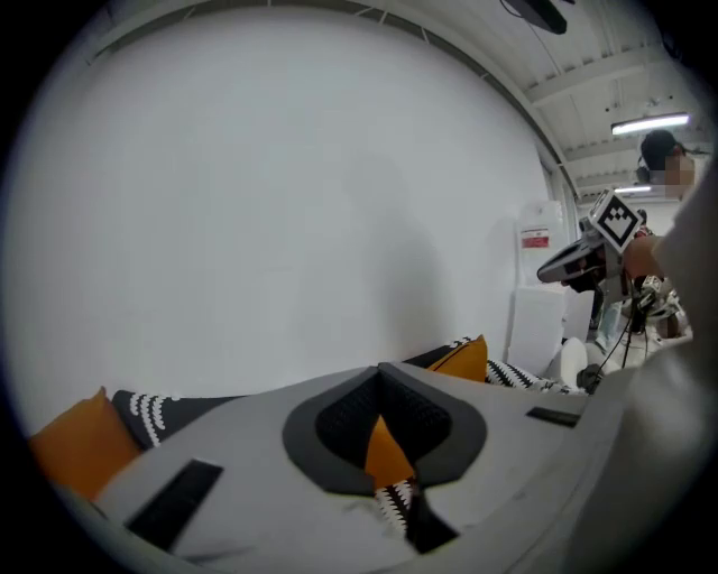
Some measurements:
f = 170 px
- In the actual world, the spot at pixel column 411, row 272 is how far from the spot at pixel column 342, row 137?
- 49.0 cm
- Depth check: is the spot at pixel column 348, row 190 in front of the spot at pixel column 411, row 272 from the camera's point of view? Answer yes or no.
- yes
- Between the spot at pixel column 369, row 229 and the spot at pixel column 408, row 174, how far is it?
- 25.7 cm
